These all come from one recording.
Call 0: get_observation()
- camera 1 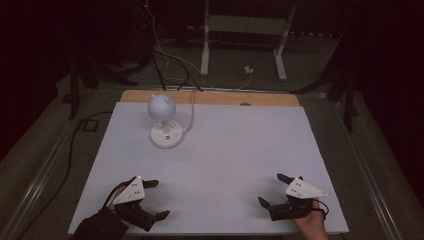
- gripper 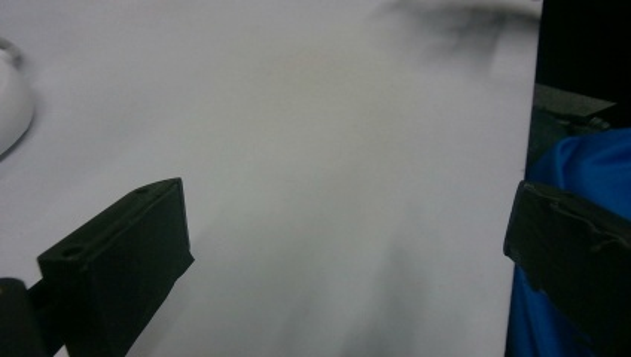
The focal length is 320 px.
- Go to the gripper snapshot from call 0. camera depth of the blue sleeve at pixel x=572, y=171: 0.218 meters
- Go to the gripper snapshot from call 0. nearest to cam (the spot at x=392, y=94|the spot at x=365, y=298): the spot at x=365, y=298
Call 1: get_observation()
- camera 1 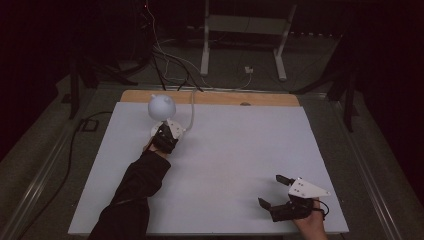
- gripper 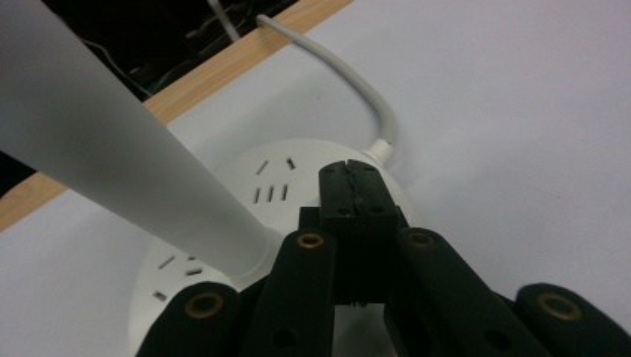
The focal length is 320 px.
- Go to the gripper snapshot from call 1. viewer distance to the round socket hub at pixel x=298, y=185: 0.132 meters
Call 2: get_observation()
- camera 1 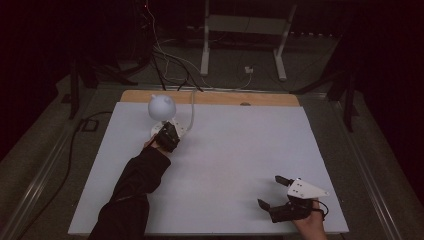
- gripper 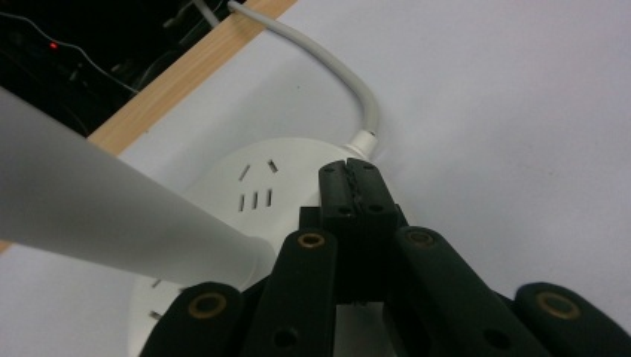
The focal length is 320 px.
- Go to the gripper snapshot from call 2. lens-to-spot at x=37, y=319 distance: 0.203 meters
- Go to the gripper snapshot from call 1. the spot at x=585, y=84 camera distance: 0.145 meters
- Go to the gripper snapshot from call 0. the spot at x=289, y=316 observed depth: 0.143 meters
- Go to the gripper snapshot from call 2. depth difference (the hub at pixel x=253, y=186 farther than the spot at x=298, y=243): 0.063 meters
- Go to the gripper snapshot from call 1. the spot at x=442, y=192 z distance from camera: 0.142 meters
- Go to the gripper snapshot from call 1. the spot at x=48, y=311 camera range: 0.189 meters
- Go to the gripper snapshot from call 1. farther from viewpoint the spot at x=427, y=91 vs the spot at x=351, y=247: the spot at x=427, y=91
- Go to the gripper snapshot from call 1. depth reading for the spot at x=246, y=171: 0.147 meters
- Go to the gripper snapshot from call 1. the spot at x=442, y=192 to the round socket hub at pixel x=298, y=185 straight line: 0.064 meters
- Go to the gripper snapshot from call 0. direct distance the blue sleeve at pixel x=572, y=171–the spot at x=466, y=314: 0.143 meters
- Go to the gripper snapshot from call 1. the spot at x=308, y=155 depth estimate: 0.140 meters
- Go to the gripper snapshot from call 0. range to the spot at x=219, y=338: 0.135 meters
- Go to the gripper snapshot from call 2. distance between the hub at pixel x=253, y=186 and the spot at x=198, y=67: 0.191 meters
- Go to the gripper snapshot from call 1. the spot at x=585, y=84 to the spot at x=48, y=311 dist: 0.308 meters
